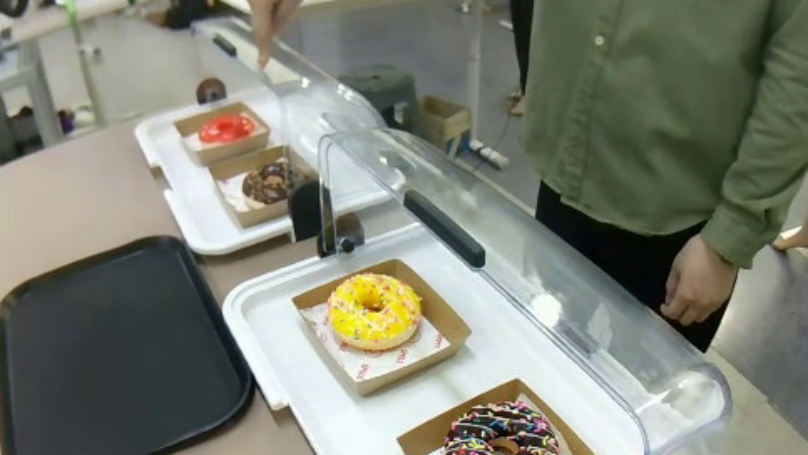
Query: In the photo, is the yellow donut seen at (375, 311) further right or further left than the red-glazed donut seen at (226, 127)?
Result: Right.
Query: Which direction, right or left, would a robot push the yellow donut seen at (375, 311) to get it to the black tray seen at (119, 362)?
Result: Left.
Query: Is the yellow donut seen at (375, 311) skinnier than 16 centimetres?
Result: Yes.
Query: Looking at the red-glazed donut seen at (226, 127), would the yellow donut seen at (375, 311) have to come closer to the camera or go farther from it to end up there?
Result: Farther.
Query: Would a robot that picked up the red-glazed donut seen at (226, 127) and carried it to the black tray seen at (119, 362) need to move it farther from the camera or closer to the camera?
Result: Closer.
